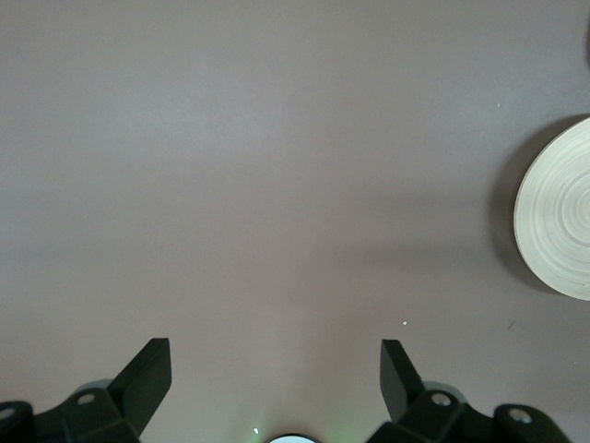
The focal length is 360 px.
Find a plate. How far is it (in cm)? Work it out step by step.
Pixel: (551, 209)
Edge pixels: (552, 142), (552, 287)
Size in pixels = 287 - 142 = 145 px
Physical size: about 23.7 cm
Depth = focal length * physical size / size in pixels = 360 * 23.7 / 145 = 58.8 cm
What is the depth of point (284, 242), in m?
0.622
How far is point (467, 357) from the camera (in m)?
0.647
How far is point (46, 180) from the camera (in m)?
0.623
